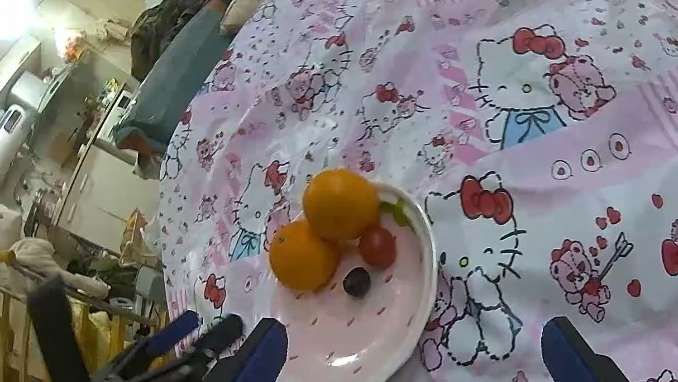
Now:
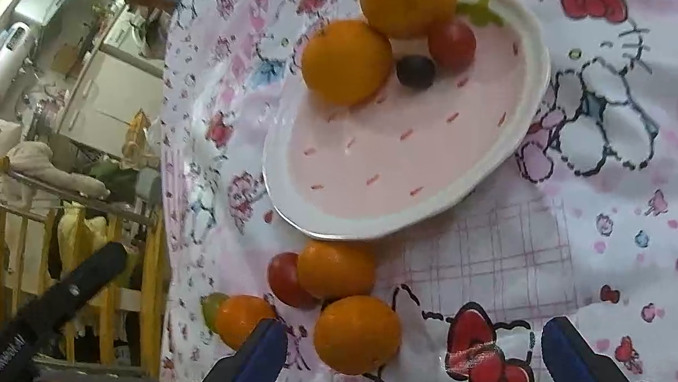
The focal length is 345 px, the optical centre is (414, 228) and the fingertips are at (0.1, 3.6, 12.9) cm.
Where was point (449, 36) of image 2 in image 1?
[373, 243]
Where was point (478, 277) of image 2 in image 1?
out of view
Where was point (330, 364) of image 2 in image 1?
out of view
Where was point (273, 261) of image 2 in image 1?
out of view
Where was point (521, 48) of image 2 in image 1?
[423, 257]
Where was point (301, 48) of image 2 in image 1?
[271, 225]
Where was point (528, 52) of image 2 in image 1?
[426, 264]
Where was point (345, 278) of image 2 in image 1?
out of view
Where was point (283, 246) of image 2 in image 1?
out of view
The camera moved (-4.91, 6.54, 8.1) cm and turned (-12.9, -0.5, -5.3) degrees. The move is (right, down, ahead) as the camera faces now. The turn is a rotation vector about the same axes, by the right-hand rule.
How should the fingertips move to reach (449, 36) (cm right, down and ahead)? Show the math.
Same point in image 1: (373, 243)
Lens distortion: too large to triangulate
Depth ≈ 18.5 cm
Right of the camera ≈ 2.2 cm
Down from the camera ≈ -11.6 cm
From the fingertips = (right, down, depth) - fingertips = (2.2, -11.6, 18.5) - (0.1, 3.6, 12.9) = (2.1, -15.2, 5.6) cm
Would closing now pinch that exact spot? no
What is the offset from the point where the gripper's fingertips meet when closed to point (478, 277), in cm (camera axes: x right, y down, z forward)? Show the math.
Same point in image 1: out of view, so can't triangulate
Depth ≈ 15.8 cm
Right of the camera = (x - centre x) · depth / focal length = (478 - 414) · 15.8 / 345 = 2.9 cm
Down from the camera = (y - centre y) · depth / focal length = (277 - 228) · 15.8 / 345 = 2.2 cm
From the fingertips = (right, down, depth) - fingertips = (2.9, 2.2, 15.8) - (0.1, 3.6, 12.9) = (2.8, -1.4, 2.9) cm
Would closing now pinch that exact spot? no
